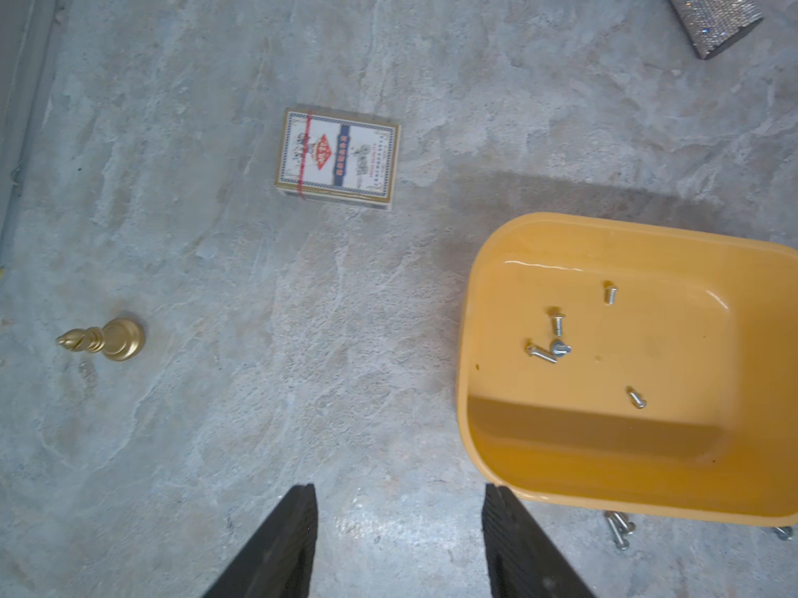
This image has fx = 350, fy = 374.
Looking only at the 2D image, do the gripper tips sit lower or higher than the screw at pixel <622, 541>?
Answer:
higher
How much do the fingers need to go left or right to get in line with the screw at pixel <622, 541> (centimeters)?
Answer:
16.2 centimeters to the right
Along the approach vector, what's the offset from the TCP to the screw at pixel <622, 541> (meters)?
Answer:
0.094 meters
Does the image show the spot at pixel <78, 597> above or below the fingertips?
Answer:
below
